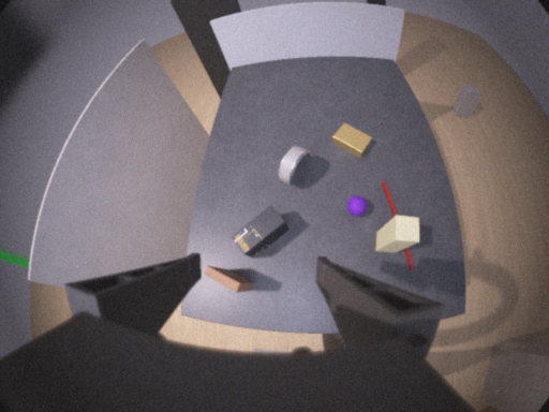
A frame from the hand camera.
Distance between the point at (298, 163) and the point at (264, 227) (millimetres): 144
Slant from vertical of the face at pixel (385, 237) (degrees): 0
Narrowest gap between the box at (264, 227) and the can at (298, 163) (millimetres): 64
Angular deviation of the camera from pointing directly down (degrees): 23
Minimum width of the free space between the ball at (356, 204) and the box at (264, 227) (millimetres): 130
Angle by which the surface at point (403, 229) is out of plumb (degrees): 90
